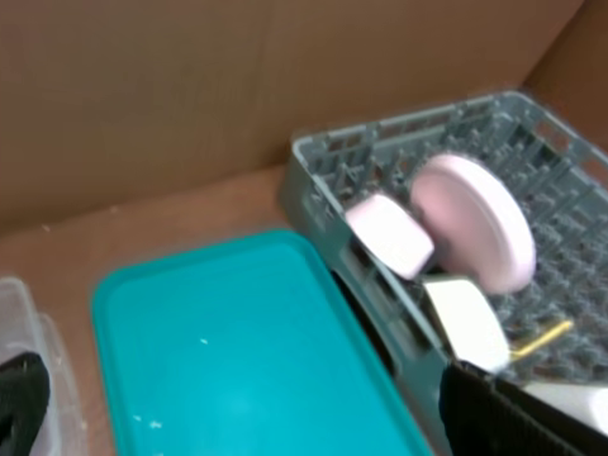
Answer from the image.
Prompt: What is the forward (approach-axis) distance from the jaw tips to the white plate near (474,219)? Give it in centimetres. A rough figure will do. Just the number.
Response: 35

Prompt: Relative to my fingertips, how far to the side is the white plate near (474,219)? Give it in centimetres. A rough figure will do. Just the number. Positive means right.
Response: +25

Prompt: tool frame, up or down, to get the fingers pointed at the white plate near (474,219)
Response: down

